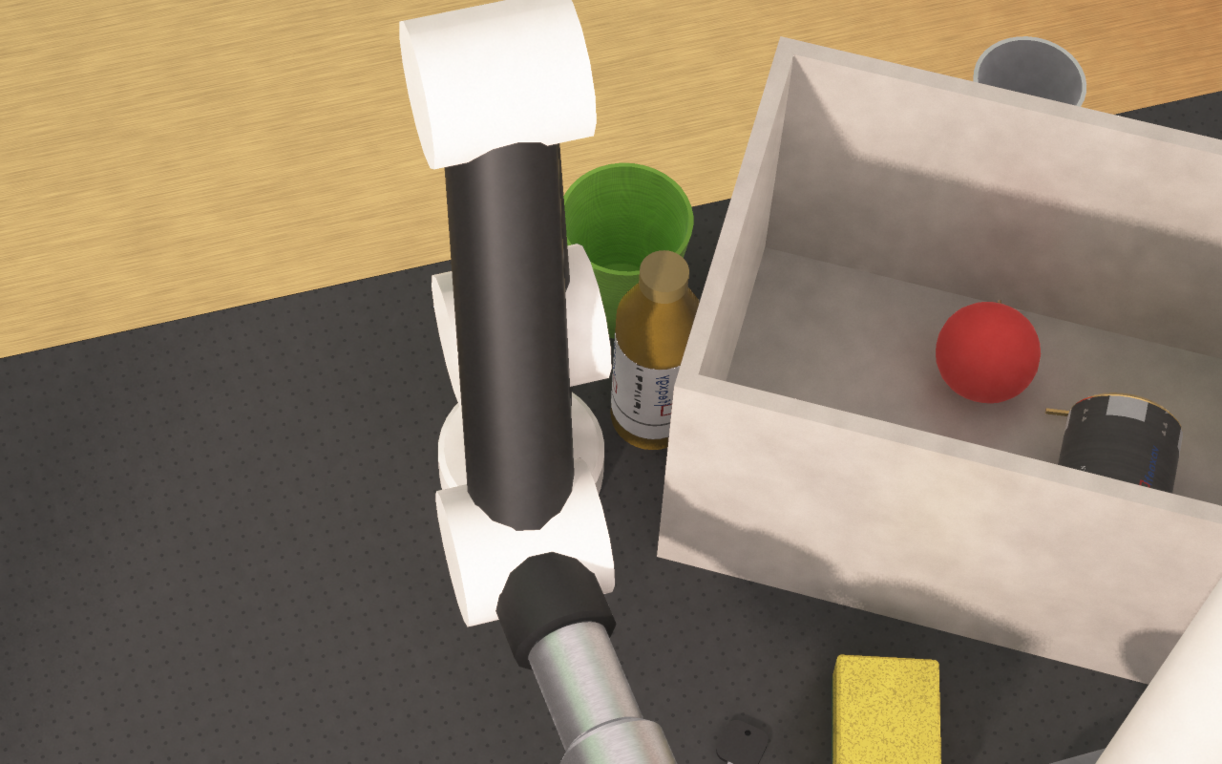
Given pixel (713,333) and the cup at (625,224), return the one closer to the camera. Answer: pixel (713,333)
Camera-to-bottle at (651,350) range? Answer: 1.53 m
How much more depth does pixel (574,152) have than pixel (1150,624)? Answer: 1.25 m
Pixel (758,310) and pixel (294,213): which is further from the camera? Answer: pixel (294,213)
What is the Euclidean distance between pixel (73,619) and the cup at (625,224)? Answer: 0.45 m
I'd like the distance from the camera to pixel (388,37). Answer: 2.81 m
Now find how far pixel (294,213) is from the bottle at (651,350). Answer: 1.23 m
